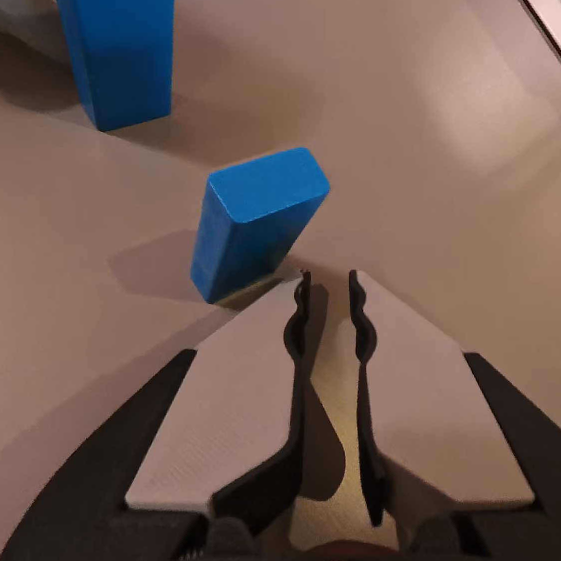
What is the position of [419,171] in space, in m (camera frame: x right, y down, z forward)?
(0.073, -0.055, 0.205)

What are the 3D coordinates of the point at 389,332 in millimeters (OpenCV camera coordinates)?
(28, 14, 98)

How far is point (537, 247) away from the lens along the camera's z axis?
21.0 centimetres

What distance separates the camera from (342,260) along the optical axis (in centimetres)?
17.3

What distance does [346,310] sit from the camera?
0.541 ft

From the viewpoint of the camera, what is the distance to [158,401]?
0.083 m

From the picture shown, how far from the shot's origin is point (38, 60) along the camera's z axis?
170 mm

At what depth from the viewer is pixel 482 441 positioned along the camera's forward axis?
6.7 cm

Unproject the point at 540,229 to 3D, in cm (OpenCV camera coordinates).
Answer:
(15.0, -2.8, 21.5)

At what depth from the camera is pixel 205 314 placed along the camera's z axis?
0.150 m

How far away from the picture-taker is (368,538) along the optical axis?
0.133 metres

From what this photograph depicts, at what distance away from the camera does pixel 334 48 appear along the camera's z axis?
0.720 feet
